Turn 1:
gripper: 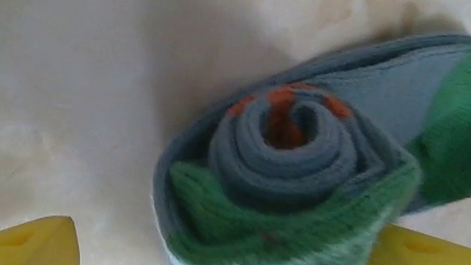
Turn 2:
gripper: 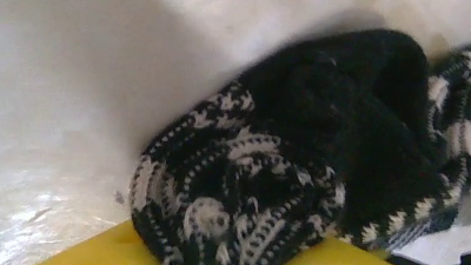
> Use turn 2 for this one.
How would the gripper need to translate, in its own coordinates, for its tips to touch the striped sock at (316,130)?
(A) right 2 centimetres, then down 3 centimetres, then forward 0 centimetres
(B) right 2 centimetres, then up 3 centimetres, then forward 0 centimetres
B
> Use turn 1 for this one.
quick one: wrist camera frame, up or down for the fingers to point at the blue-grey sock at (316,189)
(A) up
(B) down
A
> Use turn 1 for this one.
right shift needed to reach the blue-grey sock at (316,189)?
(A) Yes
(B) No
A
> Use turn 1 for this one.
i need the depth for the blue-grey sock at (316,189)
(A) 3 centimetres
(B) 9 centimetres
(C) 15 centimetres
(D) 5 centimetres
B
